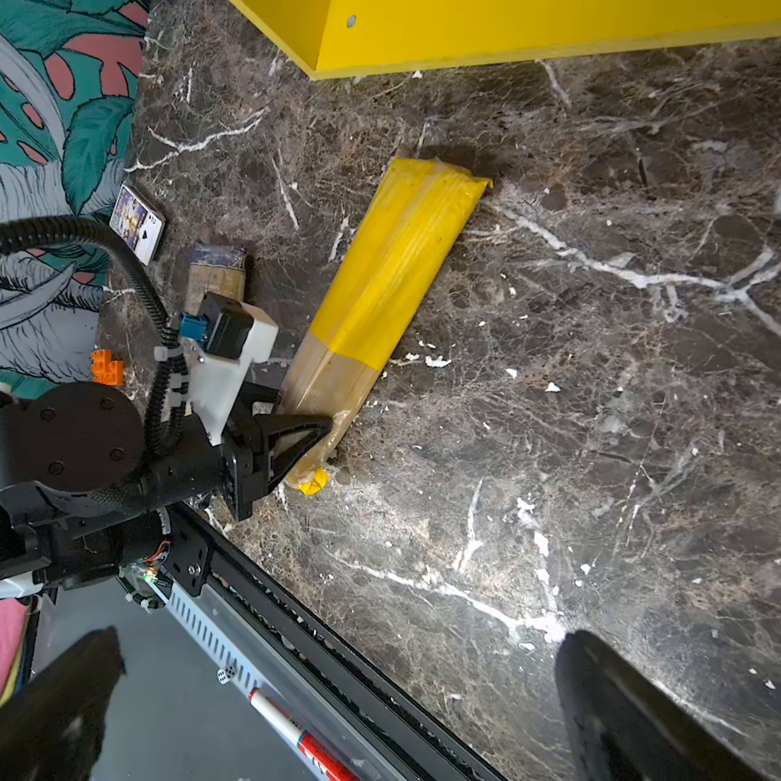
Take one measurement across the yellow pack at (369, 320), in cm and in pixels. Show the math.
Real size: about 7.1 cm
Opposite edges: (324, 296), (401, 338)
Size in the image = sqrt((401 - 324)^2 + (338 - 296)^2) = 88 px
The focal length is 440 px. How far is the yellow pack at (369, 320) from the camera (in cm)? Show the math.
Distance = focal length * real size / size in the image = 440 * 7.1 / 88 = 35.5 cm
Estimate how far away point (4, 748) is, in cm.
6.4
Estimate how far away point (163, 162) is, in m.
0.572
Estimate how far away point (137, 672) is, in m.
0.590
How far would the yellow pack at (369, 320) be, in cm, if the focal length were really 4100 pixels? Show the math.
Distance = focal length * real size / size in the image = 4100 * 7.1 / 88 = 330.8 cm
